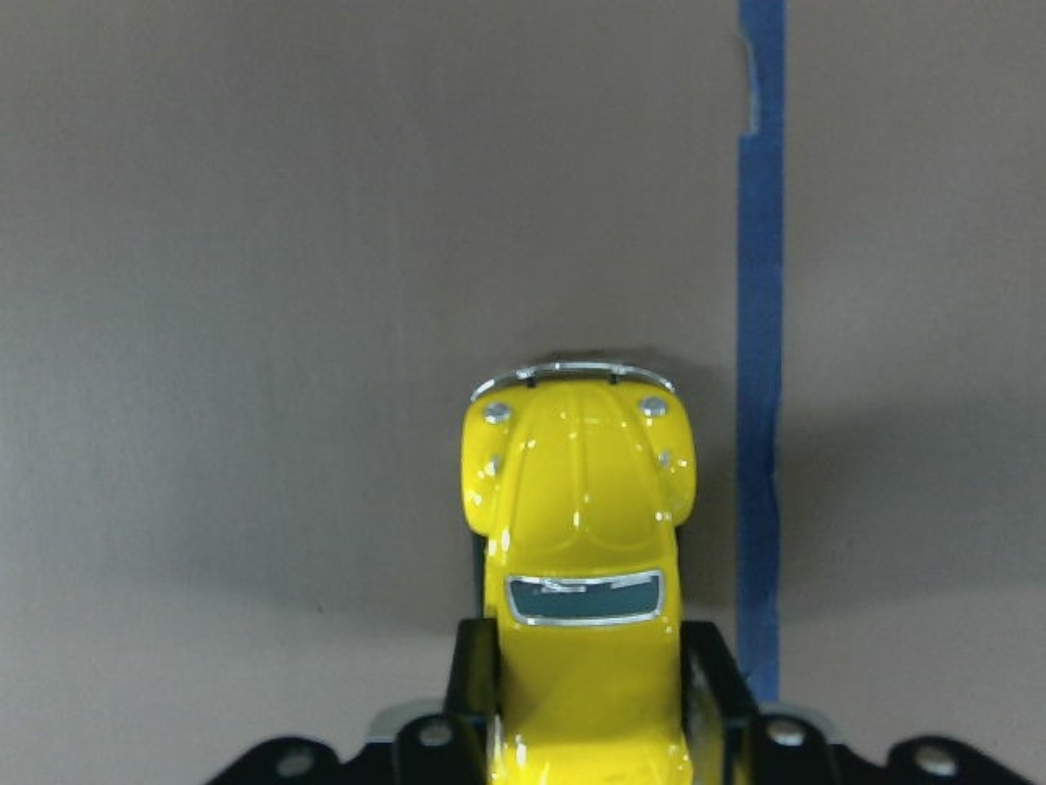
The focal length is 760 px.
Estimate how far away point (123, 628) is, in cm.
17.6
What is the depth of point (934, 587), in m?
0.178
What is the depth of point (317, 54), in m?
0.158
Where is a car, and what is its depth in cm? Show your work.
Position in the image: (582, 491)
Edge pixels: (484, 574), (679, 574)
Apparent size = 679 - 484 = 195 px
Actual size ≈ 3.7 cm
Depth = focal length * actual size / apparent size = 760 * 3.7 / 195 = 14.4 cm
